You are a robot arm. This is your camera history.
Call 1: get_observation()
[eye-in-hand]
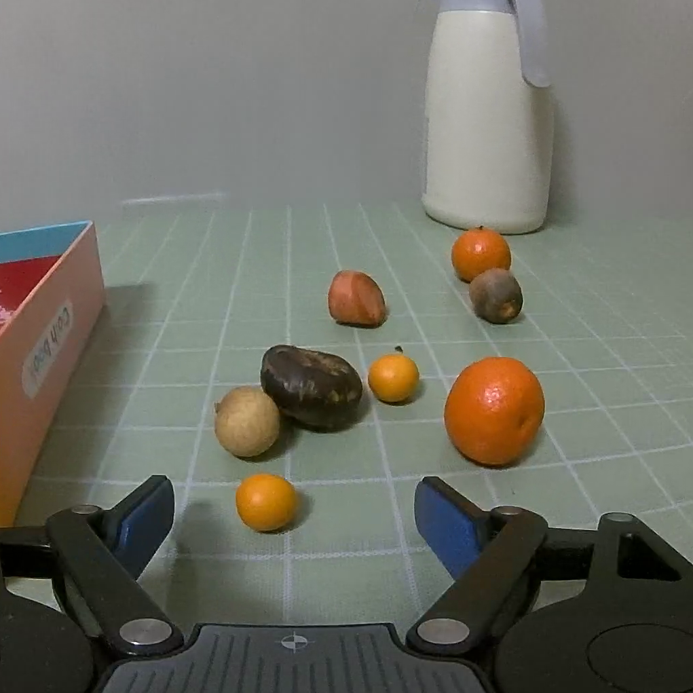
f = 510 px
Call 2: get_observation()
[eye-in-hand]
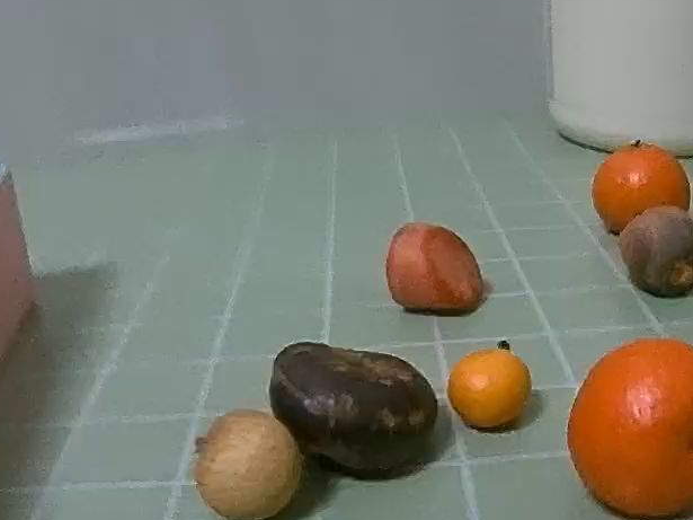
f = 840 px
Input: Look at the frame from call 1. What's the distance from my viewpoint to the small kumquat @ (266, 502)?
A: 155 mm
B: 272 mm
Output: A
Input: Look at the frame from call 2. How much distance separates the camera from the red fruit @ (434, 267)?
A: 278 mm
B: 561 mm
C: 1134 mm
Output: A
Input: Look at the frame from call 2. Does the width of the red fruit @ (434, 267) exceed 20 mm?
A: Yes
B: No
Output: A
